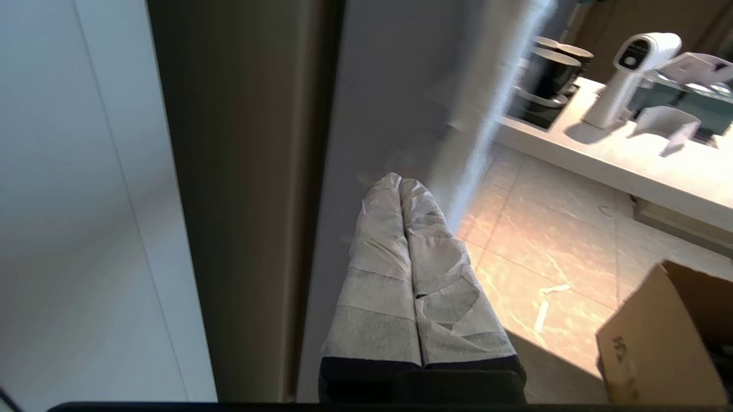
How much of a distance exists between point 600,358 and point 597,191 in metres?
1.253

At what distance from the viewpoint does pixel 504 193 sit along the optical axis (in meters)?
2.088

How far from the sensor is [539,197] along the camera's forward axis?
210.6cm

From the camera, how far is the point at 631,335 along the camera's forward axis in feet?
3.856

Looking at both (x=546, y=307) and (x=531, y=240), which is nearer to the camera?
(x=546, y=307)

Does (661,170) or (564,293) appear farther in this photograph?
(564,293)

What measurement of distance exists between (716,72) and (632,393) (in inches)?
36.16

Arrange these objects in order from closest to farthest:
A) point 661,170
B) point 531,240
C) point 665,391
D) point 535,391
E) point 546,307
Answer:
1. point 661,170
2. point 665,391
3. point 535,391
4. point 546,307
5. point 531,240

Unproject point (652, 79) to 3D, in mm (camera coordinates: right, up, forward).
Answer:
(530, 241, 686)

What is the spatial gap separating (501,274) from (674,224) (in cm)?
117.9

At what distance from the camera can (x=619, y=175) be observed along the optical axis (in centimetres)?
64.6

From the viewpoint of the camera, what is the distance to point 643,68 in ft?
1.966

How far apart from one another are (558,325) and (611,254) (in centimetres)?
63.2

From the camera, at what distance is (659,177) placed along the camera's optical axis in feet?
2.047

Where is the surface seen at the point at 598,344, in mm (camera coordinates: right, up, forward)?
(839, -485, 1340)

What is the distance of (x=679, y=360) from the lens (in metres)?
0.968

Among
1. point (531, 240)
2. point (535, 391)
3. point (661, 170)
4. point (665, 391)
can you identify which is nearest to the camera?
point (661, 170)

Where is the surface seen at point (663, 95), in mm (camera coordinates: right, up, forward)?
(557, 215, 695)

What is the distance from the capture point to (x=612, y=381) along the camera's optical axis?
1213 mm

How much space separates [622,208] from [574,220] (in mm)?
401

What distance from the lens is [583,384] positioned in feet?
4.097

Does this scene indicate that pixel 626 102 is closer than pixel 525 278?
Yes

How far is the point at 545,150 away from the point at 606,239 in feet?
4.982
